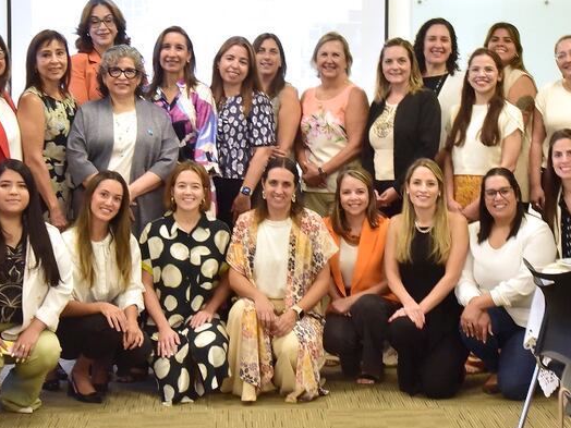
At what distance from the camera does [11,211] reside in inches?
147

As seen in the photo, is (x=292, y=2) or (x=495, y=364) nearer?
(x=495, y=364)

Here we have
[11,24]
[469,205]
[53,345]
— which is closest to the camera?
[53,345]

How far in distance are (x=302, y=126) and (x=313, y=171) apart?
25cm

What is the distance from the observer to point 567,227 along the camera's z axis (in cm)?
398

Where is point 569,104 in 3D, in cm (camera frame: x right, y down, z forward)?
(148, -57, 462)

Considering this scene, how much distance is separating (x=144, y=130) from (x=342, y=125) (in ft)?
3.47

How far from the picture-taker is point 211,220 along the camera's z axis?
423 cm

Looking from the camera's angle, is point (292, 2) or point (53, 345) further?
point (292, 2)

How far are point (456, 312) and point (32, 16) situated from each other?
373 centimetres

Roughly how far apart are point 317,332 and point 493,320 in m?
0.80

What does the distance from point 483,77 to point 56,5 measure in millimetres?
3278

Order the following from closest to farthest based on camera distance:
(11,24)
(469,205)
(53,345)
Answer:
1. (53,345)
2. (469,205)
3. (11,24)

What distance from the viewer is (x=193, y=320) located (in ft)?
13.3

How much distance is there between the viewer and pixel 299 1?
634 cm

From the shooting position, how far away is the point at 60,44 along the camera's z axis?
4.14 m

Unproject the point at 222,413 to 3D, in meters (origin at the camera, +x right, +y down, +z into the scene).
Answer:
(-0.26, 0.84, 3.76)

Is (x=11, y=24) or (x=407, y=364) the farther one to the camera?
(x=11, y=24)

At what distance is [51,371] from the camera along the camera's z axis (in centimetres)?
415

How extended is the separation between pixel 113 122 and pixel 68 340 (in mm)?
1034

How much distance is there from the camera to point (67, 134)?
4203 mm

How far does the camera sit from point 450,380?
3.96 meters

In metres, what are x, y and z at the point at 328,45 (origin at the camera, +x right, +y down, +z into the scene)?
(0.23, -0.88, 4.62)
